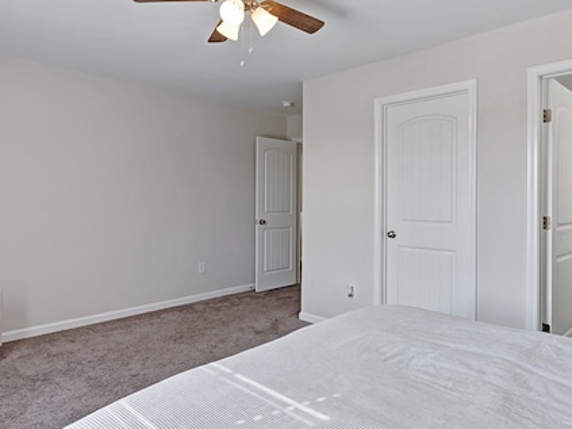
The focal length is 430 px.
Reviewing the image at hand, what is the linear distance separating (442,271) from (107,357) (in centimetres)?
259

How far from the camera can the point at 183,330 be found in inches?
151

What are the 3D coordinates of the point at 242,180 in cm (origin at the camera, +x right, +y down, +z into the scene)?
(-55, -43, 539)

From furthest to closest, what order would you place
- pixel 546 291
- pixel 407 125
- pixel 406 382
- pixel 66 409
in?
1. pixel 407 125
2. pixel 546 291
3. pixel 66 409
4. pixel 406 382

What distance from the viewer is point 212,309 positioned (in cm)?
459

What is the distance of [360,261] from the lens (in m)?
3.77

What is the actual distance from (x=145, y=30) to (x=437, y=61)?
7.03 ft

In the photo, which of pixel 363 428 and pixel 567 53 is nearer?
pixel 363 428

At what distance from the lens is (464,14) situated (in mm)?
2647

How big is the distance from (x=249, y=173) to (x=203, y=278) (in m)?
1.43

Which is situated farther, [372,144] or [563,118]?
[372,144]

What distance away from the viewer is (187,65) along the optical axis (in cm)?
363

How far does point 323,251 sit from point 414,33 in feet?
6.56

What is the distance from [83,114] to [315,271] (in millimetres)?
2620

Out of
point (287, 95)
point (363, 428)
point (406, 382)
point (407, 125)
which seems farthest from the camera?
point (287, 95)

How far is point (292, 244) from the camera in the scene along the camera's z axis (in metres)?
5.93

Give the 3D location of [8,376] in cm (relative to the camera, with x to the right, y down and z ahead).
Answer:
(-183, 107, 282)

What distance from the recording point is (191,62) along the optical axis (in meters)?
3.56

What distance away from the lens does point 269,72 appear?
12.6ft

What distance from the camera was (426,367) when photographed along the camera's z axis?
143cm

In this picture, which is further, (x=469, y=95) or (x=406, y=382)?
(x=469, y=95)

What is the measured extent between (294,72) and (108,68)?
166cm

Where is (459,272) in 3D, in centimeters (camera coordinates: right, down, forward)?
(128, 43, 324)
